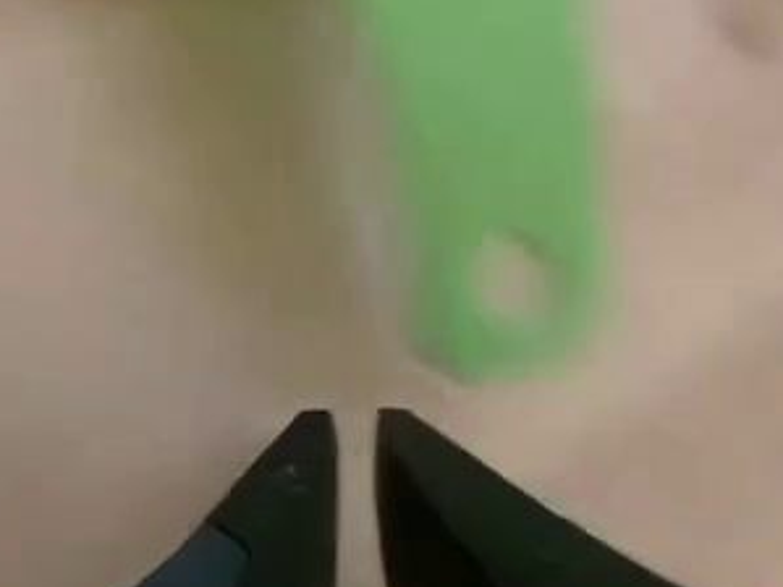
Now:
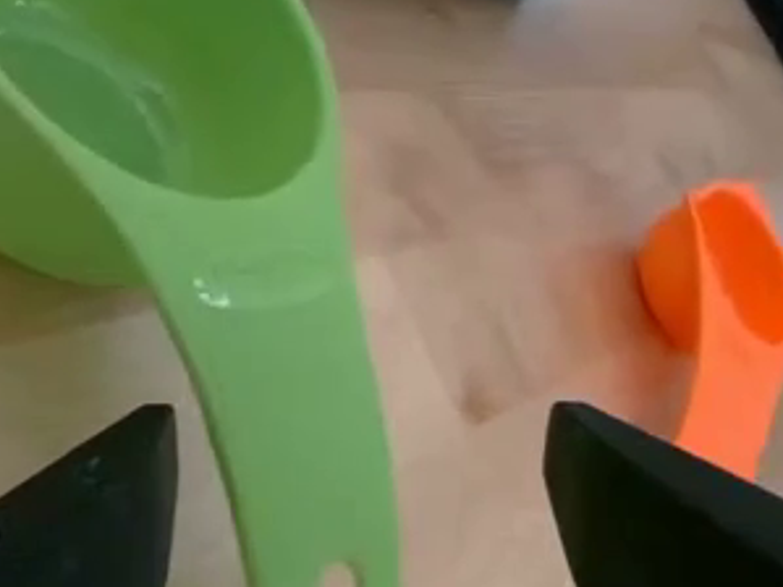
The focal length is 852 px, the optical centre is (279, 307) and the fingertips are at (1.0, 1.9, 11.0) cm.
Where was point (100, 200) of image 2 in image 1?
out of view
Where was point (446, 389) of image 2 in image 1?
[700, 12]
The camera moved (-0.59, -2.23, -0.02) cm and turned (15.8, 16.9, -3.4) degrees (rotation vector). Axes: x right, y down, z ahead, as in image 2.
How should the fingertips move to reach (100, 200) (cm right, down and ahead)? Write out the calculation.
Same point in image 1: out of view, so can't triangulate
Estimated depth ≈ 10.5 cm
Right of the camera = (x − centre x) × depth / focal length = (100 − 279) × 10.5 / 852 = -2.2 cm
Down from the camera = (y − centre y) × depth / focal length = (200 − 307) × 10.5 / 852 = -1.3 cm
Offset = (right, down, depth) − fingertips = (-2.2, -1.3, 10.5) − (1.0, 1.9, 11.0) = (-3.2, -3.2, -0.5) cm
Would the fingertips close on that exact spot? no
